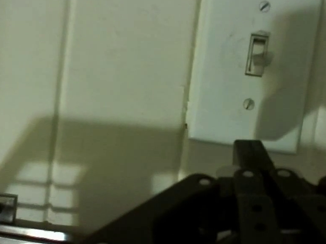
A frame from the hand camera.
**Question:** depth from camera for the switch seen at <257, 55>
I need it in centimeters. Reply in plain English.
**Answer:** The estimated depth of the switch seen at <257, 55> from the camera is 19.3 centimeters.

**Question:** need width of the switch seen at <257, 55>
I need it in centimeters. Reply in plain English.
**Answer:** From the image, the width of the switch seen at <257, 55> is estimated at 1.3 centimeters.

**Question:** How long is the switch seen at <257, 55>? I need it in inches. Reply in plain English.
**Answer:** At its longest, the switch seen at <257, 55> measures roughly 1.0 inches.

